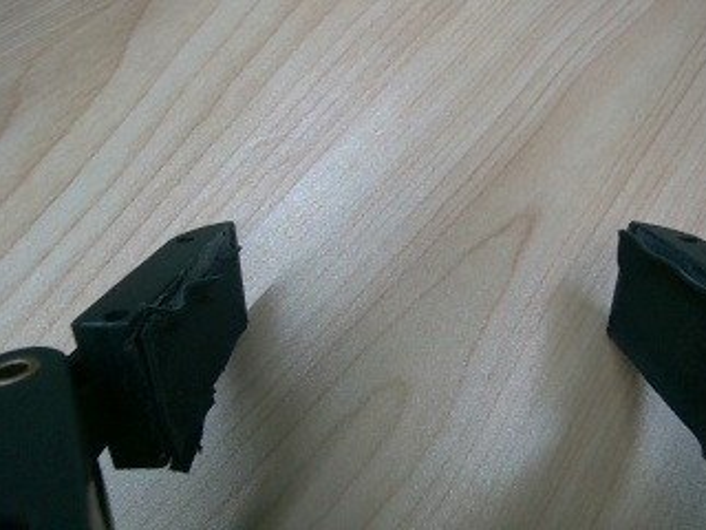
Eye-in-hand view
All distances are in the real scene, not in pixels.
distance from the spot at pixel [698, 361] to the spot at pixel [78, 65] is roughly 6.3 inches
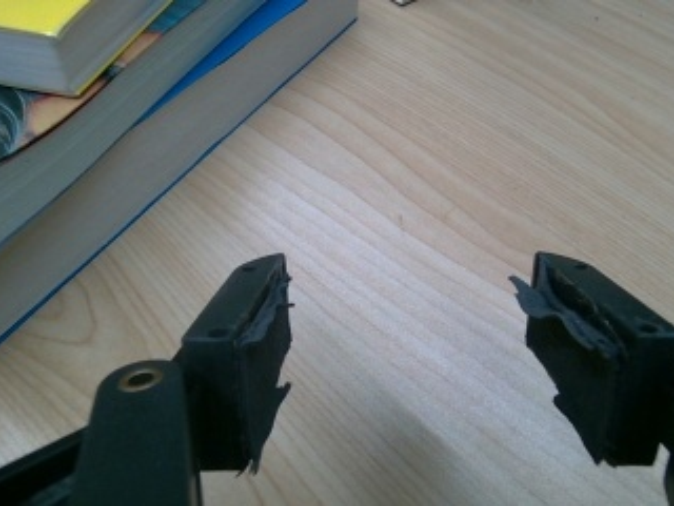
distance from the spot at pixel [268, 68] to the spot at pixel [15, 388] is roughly 5.7 inches
